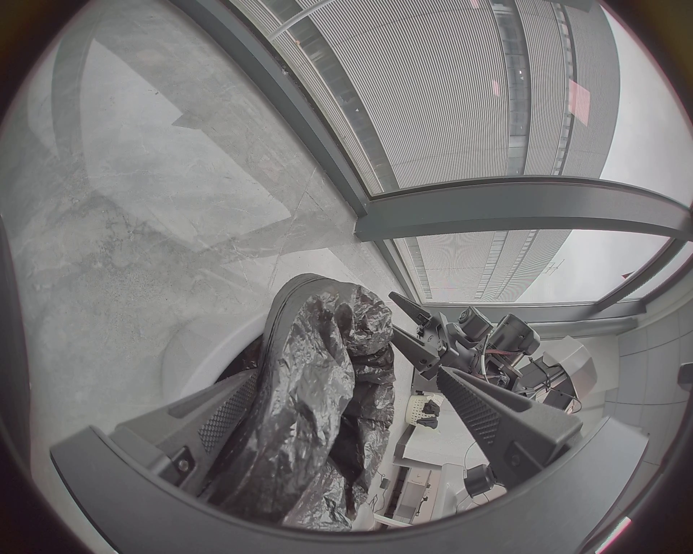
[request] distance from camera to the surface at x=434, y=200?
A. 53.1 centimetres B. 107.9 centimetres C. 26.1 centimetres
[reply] A.
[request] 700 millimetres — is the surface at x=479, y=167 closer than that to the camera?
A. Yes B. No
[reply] A.
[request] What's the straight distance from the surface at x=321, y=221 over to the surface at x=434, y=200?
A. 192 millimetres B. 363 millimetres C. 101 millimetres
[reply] B.
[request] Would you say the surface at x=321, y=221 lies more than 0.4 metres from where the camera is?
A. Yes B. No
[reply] A.
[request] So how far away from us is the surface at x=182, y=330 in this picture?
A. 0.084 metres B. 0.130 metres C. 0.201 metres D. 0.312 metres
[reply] C.
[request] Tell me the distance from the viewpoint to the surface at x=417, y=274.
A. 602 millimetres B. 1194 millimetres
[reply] B.
